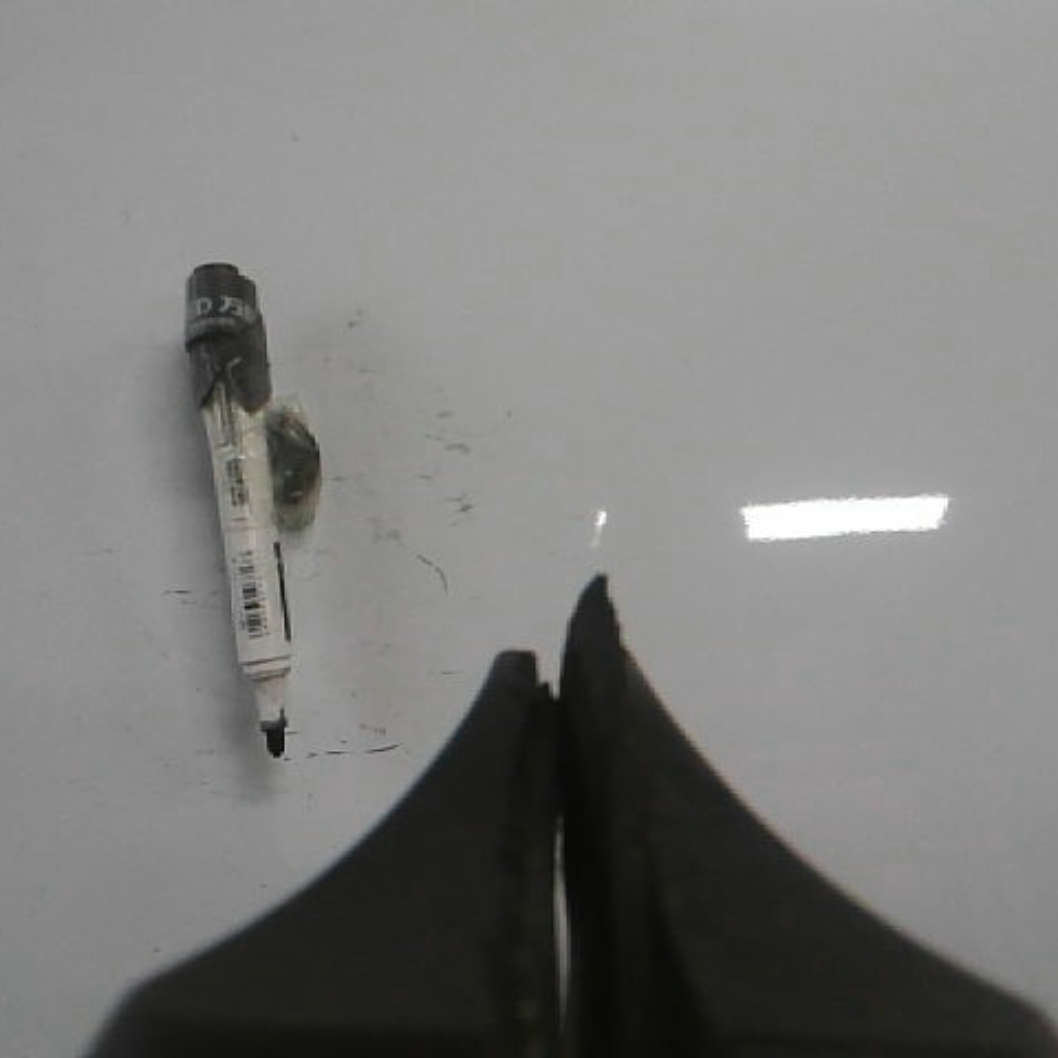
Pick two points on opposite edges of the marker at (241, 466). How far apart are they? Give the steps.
Real size ≈ 13.7 cm
Edges: (216, 265), (277, 755)
Size in pixels = √((277 - 216)² + (755 - 265)²) = 494 px
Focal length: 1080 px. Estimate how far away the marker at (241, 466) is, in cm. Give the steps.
Depth = focal length · real size / size in pixels = 1080 · 13.7 / 494 = 30.0 cm
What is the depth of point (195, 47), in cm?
34.3
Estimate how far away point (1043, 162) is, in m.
0.35
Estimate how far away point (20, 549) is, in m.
0.32
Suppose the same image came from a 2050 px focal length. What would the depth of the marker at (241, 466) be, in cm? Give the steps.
Depth = focal length · real size / size in pixels = 2050 · 13.7 / 494 = 56.9 cm
